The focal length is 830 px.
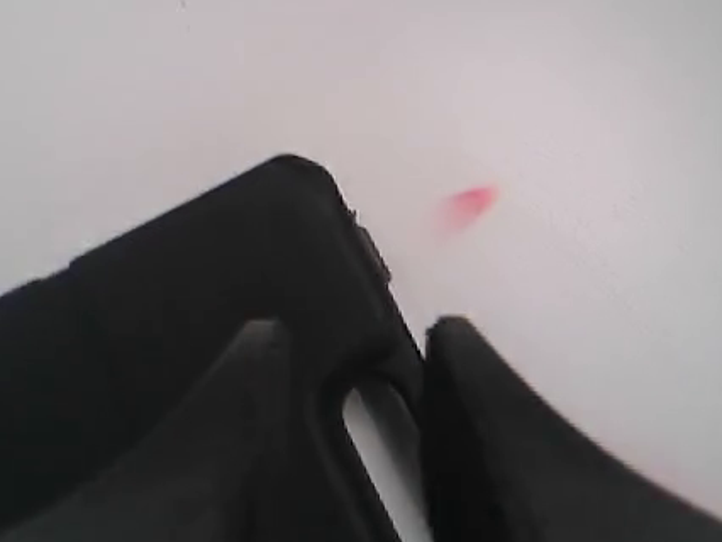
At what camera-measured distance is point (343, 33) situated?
370 mm

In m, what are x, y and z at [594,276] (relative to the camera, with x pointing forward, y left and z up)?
(0.349, -0.096, -0.002)

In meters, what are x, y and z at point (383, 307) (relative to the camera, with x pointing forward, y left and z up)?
(0.299, -0.008, -0.013)

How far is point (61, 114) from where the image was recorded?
370mm

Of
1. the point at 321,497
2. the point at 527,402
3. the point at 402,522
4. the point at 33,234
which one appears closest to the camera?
the point at 527,402

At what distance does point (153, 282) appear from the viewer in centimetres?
30.1

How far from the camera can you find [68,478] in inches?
11.45

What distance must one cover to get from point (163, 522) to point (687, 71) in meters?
0.348

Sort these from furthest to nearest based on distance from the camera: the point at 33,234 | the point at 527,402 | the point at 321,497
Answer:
the point at 33,234, the point at 321,497, the point at 527,402

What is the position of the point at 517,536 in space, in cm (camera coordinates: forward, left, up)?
(7.0, -1.3, -2.1)

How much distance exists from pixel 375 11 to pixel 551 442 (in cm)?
31.8

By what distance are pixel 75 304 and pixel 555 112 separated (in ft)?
0.695

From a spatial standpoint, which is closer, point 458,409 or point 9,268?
point 458,409

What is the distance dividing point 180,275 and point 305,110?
0.345 ft

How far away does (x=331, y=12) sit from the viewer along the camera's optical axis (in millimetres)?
372

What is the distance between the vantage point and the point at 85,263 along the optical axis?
0.303 meters

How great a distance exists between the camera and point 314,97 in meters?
0.366

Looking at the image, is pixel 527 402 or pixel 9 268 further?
pixel 9 268

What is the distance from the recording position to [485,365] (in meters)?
0.102

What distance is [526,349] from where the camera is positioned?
345mm

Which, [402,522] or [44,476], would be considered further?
[402,522]

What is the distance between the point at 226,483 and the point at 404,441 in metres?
0.272
